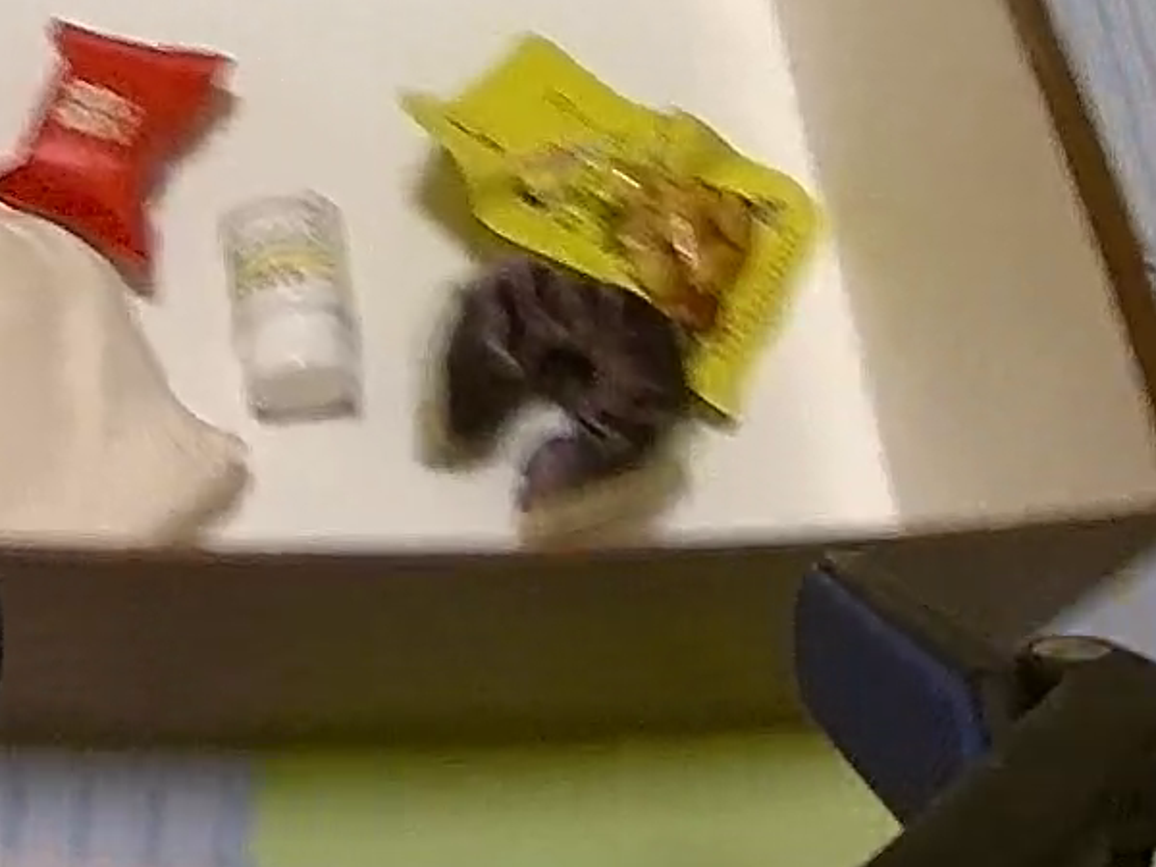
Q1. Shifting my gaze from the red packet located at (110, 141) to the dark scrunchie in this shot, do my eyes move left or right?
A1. Right

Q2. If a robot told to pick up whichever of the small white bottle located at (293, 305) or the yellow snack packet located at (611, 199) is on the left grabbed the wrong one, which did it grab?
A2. The yellow snack packet

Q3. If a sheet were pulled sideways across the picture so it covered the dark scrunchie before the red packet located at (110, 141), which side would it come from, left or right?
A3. Right

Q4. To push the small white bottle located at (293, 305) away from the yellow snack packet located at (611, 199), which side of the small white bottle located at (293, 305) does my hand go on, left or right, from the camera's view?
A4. Right

